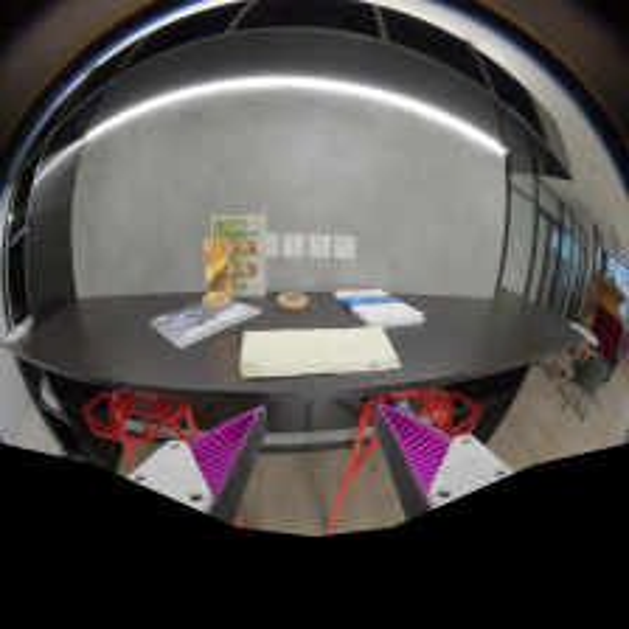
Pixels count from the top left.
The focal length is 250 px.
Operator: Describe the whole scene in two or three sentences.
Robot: A dark table stands against a grey wall under a bright strip of light, with a folded pale cloth, some printed books or magazines, a small round tan object and upright signs on it. Two red wire-frame stools are at the table, and a two-fingered gripper reaches in from the bottom of the view. Off to the right are glass panels, a wooden floor and more seating.
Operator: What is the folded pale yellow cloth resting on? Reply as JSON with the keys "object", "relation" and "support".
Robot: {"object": "folded pale yellow cloth", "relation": "on", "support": "dark table"}
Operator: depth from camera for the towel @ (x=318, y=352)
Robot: 547mm
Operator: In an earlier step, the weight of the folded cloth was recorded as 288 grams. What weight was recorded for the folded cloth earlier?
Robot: 288 grams
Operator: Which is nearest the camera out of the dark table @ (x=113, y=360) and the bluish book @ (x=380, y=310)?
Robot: The dark table
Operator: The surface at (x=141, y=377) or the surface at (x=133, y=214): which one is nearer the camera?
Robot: The surface at (x=141, y=377)
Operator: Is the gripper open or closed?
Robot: Open
